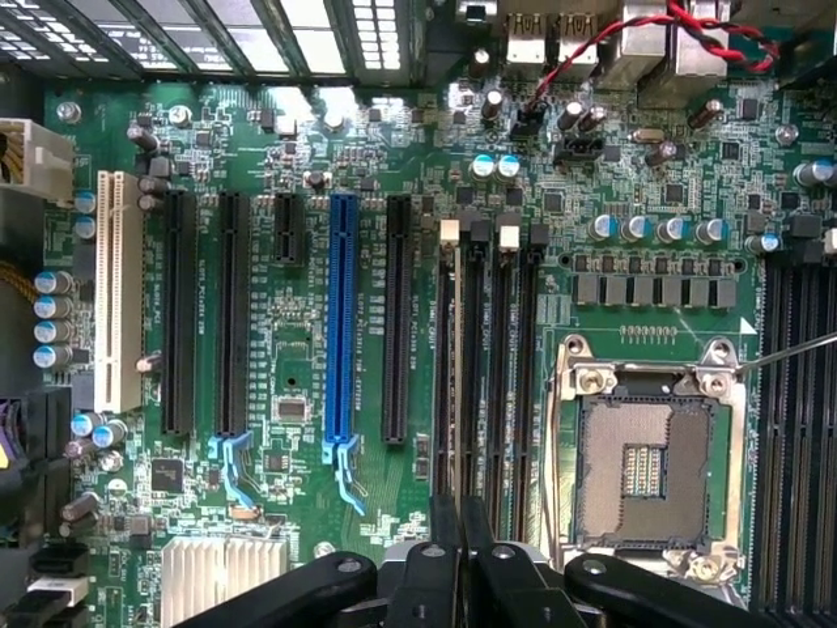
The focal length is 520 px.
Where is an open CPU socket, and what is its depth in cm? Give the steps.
Position in the image: (648, 472)
Edges: (574, 459), (742, 463)
Size in the image = √((742 − 574)² + (463 − 459)²) = 168 px
Physical size ≈ 6.6 cm
Depth = focal length × physical size / size in the image = 520 × 6.6 / 168 = 20.4 cm
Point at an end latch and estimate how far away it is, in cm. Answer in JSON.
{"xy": [451, 234], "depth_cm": 17.8}
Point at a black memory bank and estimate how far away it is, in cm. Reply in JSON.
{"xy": [504, 368], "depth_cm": 19.6}
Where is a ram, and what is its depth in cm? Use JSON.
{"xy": [454, 380], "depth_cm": 19.4}
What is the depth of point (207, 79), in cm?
19.4
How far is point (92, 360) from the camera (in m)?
0.198
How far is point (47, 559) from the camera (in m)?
0.193
